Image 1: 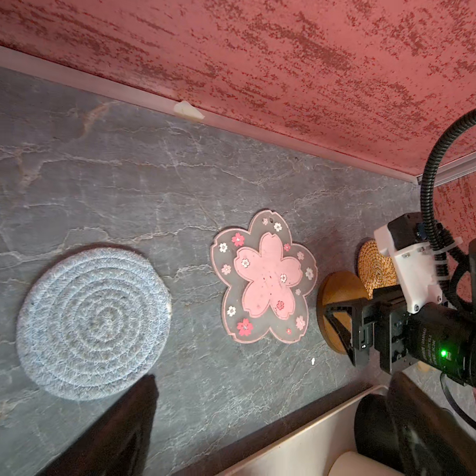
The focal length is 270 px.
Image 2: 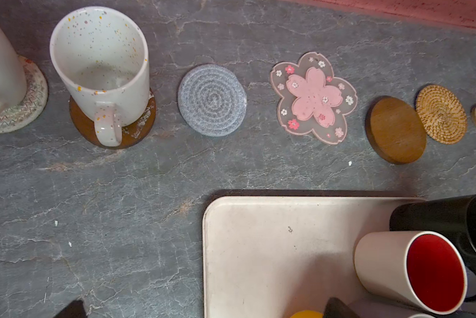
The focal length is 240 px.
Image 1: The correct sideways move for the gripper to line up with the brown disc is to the right.
